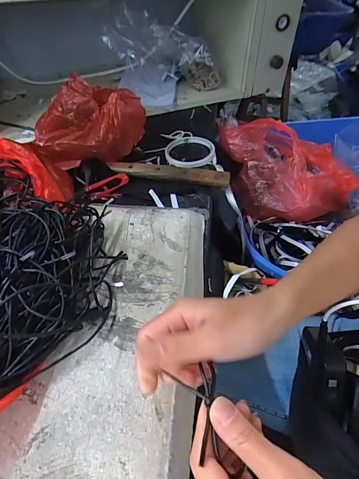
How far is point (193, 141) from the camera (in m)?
0.548
